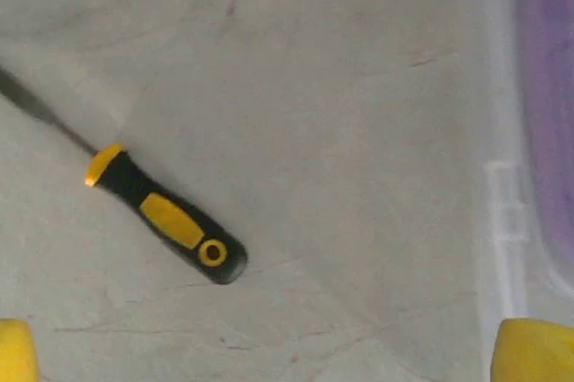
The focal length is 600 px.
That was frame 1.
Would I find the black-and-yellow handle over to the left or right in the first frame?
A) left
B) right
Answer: A
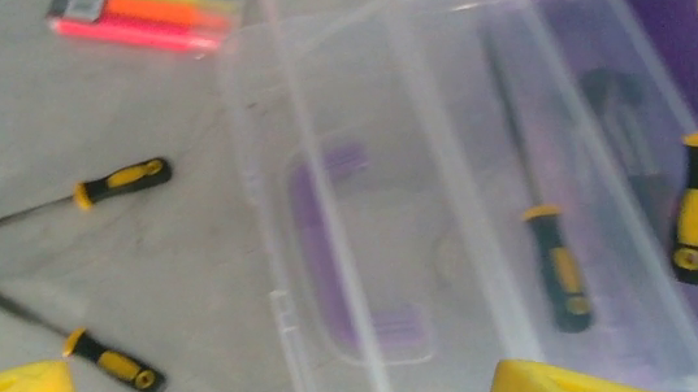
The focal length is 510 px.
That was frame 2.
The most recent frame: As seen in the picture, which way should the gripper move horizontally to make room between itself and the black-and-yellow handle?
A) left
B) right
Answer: A
